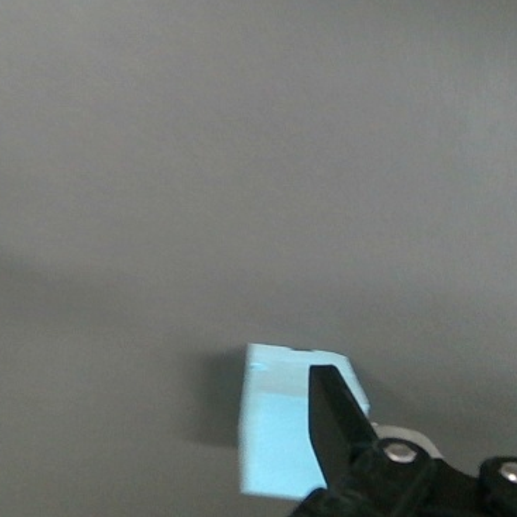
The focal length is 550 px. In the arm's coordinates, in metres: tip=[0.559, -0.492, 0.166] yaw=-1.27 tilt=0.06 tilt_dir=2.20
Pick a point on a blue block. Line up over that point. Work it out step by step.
Blue block: pixel (288, 430)
Where the gripper would land: (184, 267)
Offset right in the image ≈ 0.056 m
Offset up in the image ≈ -0.074 m
Image right, in the arm's axes = (cos(yaw), sin(yaw)) = (cos(-1.27), sin(-1.27)) = (0.296, -0.955)
Image up, in the arm's axes = (-sin(yaw), cos(yaw)) = (0.955, 0.296)
Move = offset right · image right + offset up · image up = 0.056 · (0.296, -0.955) + (-0.074) · (0.955, 0.296) = (-0.054, -0.075) m
Target = tip + move = (0.559, -0.492) + (-0.054, -0.075) = (0.505, -0.567) m
Length of the move = √((-0.054)² + (-0.075)²) = 0.092 m
Already lined up (within 0.02 m)? 0.092 ≥ 0.02, so no
